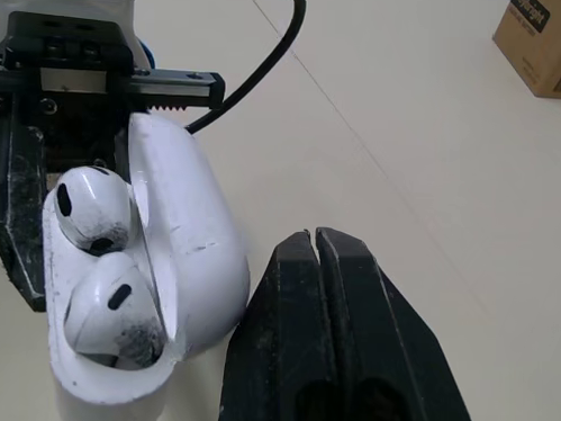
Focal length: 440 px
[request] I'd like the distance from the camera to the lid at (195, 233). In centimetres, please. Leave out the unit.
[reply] 7.3
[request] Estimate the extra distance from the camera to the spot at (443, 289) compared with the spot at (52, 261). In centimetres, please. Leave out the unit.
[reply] 22.1
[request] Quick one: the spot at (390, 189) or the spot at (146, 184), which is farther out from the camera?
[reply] spot at (390, 189)
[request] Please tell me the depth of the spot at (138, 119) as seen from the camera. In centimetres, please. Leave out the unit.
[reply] 10.0
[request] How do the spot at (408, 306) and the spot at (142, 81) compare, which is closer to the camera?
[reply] spot at (408, 306)
